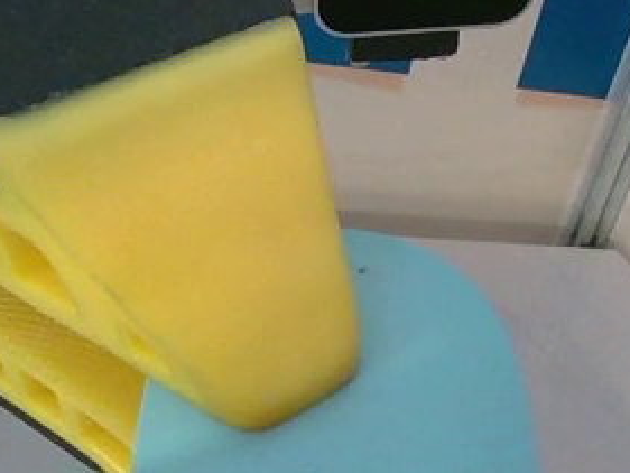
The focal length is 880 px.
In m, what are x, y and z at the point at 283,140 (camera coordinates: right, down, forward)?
(-0.003, -0.009, 0.083)

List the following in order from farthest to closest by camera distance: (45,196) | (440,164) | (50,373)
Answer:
1. (440,164)
2. (50,373)
3. (45,196)

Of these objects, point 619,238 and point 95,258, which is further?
point 619,238

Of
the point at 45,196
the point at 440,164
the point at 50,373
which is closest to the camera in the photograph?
the point at 45,196

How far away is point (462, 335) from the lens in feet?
0.31

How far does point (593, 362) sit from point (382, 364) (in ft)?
2.01

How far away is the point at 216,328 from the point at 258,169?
0.050 ft

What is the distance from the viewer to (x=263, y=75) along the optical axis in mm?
81

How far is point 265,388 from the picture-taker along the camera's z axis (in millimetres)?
86

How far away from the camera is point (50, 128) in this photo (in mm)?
73

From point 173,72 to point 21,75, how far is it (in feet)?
0.04

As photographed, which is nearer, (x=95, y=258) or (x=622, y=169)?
(x=95, y=258)

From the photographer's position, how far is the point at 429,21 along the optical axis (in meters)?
0.16

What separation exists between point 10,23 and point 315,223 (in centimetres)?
3.3

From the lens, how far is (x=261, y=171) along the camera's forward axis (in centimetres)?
8.2

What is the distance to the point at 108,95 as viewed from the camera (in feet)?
0.25

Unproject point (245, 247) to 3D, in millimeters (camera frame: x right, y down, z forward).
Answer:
(-6, 1, 82)

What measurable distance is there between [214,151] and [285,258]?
0.041ft

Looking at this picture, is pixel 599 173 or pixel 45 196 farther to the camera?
pixel 599 173

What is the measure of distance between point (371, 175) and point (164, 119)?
2.459 feet

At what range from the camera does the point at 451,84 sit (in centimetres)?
79.2

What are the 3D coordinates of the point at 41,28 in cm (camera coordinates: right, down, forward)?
(-2.5, -1.9, 8.2)

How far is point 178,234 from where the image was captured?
0.260 ft
